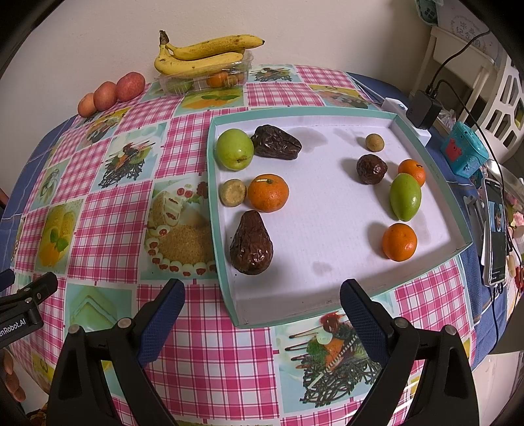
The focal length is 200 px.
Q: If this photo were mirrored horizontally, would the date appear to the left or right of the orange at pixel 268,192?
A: left
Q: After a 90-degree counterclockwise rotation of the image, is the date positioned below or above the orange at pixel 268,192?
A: above
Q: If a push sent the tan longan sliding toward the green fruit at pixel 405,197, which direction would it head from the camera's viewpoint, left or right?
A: right
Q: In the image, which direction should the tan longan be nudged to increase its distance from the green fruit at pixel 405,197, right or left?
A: left
